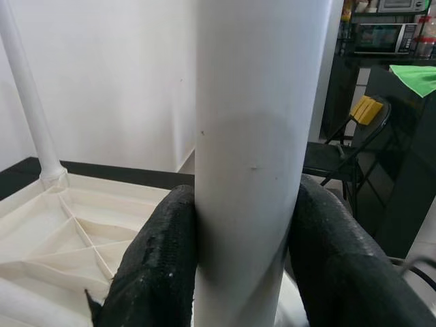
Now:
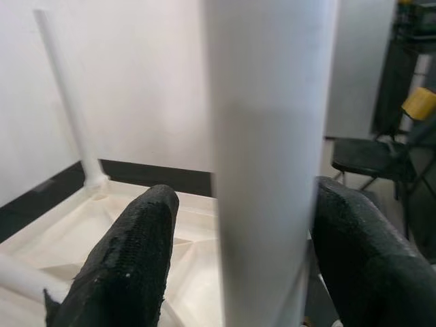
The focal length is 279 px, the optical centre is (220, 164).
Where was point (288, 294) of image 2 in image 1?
moved
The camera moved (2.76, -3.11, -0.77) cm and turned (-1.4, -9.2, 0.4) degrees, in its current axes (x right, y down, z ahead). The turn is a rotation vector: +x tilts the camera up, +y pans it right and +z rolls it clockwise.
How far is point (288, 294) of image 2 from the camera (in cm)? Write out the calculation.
Match in image 1: it moved, so can't triangulate
Estimated depth ≈ 8.5 cm
